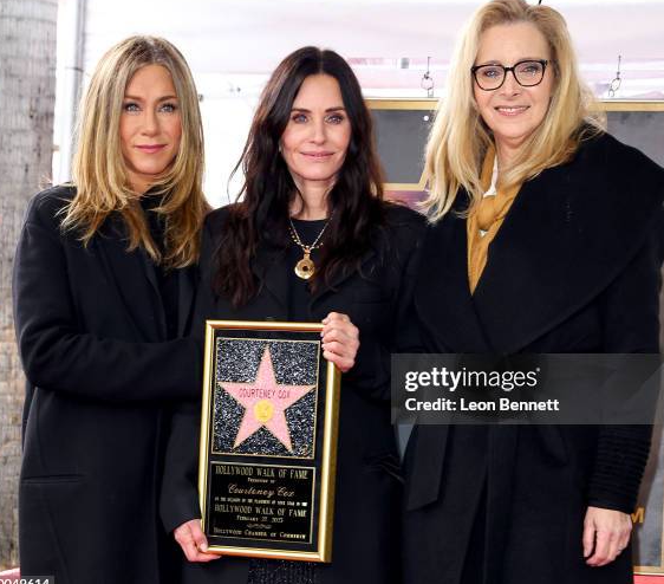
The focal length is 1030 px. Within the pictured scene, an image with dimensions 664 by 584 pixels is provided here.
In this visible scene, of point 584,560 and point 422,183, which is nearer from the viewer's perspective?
point 584,560

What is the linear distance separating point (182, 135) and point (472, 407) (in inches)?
47.5

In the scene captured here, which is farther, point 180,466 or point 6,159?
point 6,159

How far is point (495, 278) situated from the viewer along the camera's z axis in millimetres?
2659

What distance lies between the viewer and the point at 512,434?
2606mm

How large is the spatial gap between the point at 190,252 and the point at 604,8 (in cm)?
188

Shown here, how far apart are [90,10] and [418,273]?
2.00m

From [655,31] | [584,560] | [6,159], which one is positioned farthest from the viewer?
[6,159]

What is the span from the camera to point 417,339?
2860 millimetres

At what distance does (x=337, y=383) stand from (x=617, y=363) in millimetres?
697

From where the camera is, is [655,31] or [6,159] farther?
[6,159]

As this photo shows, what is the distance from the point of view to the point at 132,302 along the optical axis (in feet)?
9.65

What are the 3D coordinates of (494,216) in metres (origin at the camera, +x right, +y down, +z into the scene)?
(0.43, -0.20, 2.75)

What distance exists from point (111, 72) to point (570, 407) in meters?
1.62

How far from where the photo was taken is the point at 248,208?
9.72 feet

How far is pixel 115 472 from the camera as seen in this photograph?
2.85 meters

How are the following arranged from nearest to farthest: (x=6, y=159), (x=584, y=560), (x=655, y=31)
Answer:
(x=584, y=560) < (x=655, y=31) < (x=6, y=159)

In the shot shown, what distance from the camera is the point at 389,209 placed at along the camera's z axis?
2999 millimetres

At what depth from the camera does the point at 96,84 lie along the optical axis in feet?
9.98

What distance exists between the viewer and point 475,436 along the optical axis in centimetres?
265

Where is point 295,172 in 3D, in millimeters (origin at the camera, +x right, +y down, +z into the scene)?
(-103, -342, 2940)

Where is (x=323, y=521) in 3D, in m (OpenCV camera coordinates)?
(-0.02, 0.57, 2.58)

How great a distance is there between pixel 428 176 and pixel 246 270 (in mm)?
636
